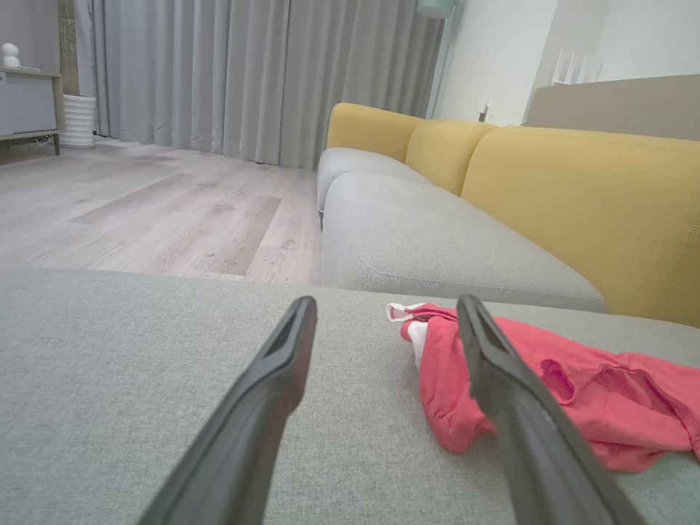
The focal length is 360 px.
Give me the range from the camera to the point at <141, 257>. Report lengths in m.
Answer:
1.26
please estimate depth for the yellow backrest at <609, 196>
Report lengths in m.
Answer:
0.78
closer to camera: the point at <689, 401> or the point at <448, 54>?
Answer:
point at <689, 401>
